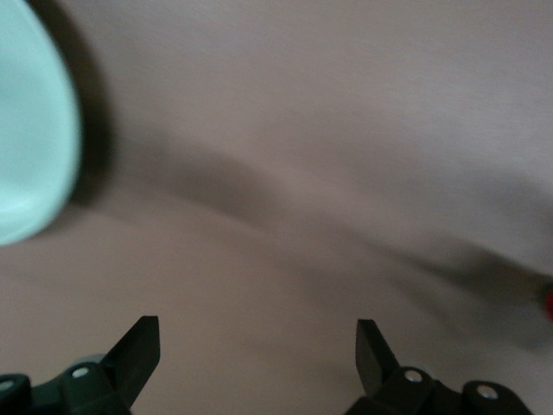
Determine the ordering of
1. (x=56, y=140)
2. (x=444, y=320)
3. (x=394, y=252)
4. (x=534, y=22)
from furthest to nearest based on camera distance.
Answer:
(x=444, y=320) > (x=394, y=252) > (x=56, y=140) > (x=534, y=22)

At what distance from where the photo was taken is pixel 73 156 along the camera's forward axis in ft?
0.690

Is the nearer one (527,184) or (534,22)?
(534,22)

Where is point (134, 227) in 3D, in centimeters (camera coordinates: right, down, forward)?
(-11.1, 1.3, 25.5)

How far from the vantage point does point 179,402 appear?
32.7 centimetres

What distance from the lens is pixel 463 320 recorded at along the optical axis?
0.277 metres

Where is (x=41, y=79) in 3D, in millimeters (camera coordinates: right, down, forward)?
(-151, -84, 210)

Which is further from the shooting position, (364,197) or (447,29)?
(364,197)

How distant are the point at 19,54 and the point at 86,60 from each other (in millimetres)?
39

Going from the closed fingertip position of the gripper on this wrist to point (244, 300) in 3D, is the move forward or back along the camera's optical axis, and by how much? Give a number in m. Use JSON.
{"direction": "forward", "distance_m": 0.113}

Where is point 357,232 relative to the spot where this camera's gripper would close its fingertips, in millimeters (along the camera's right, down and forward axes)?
(69, -47, 86)

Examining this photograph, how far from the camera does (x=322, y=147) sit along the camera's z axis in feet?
0.744

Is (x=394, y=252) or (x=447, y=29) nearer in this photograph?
(x=447, y=29)

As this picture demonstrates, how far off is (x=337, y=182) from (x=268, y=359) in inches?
6.86

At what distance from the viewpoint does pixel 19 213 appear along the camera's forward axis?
236 millimetres

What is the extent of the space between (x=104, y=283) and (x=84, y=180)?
0.293ft

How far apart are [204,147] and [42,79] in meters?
0.108

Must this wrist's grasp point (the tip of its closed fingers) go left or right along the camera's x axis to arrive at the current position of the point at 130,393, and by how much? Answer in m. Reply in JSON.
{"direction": "left", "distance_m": 0.045}

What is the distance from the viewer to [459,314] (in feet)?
0.903

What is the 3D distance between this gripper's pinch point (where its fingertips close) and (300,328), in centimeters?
13.2

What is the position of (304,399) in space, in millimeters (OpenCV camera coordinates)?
(24, 181, 319)

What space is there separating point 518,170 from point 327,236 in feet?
0.453

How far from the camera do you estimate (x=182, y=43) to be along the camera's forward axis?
0.673 ft

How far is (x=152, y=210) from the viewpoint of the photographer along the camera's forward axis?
0.249 m

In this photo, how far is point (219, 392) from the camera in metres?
0.320

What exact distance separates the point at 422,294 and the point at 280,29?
0.726ft

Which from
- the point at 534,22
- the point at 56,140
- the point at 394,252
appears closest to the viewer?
the point at 534,22
